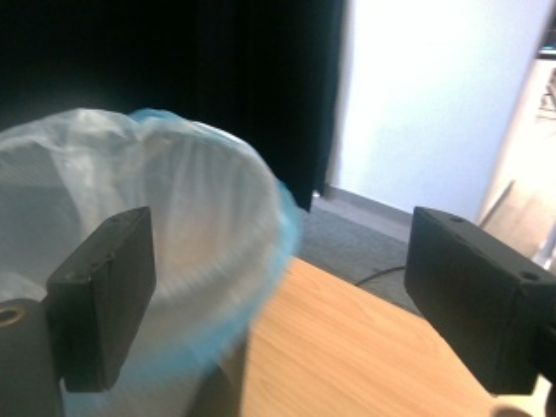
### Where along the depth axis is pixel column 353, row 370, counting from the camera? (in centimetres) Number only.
43.6

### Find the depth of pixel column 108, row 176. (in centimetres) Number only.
31.6

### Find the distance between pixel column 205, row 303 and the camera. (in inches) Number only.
6.7

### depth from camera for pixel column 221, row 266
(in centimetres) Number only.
17.8

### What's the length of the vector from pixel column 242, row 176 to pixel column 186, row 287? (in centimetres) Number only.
13.9

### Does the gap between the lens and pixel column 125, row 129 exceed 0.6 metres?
no

